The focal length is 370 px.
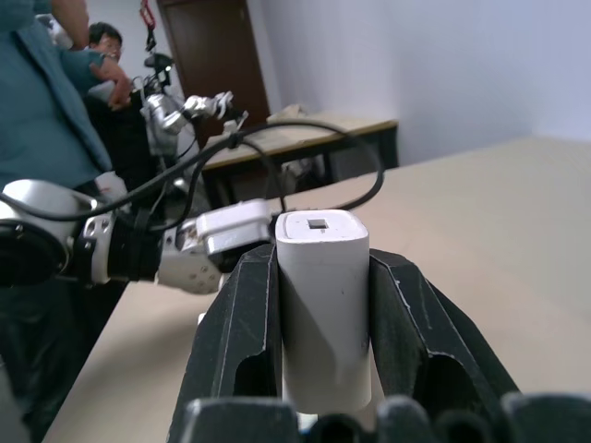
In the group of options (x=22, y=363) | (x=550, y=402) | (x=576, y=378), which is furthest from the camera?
(x=22, y=363)

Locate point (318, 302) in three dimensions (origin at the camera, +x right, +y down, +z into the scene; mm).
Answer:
(6, 18, 83)

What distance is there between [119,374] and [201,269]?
12.0 cm

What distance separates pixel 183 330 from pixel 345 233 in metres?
0.324

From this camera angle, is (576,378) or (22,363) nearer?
(576,378)

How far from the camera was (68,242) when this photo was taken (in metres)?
0.280

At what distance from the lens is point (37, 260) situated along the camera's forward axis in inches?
10.68

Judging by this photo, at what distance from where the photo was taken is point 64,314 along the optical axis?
86.8cm

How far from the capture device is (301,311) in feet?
0.275

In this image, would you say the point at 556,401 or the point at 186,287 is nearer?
the point at 556,401

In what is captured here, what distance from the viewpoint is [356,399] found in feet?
0.299

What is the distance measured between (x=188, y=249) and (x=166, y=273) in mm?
29

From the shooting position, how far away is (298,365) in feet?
0.289

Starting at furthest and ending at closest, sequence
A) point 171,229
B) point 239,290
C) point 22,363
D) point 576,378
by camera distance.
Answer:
point 22,363 > point 171,229 > point 576,378 > point 239,290

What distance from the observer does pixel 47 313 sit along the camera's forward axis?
0.852m

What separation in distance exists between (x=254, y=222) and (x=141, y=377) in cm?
18.6

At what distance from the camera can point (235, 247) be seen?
0.754 ft

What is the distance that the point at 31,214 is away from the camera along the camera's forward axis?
267 millimetres

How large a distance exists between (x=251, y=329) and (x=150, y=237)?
26.6 cm

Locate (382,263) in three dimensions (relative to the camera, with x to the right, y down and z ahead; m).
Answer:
(0.020, 0.010, 0.081)

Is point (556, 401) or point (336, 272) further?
point (336, 272)

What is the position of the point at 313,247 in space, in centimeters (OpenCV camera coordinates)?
(0.5, 0.6, 8.1)

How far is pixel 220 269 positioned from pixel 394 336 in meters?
0.188
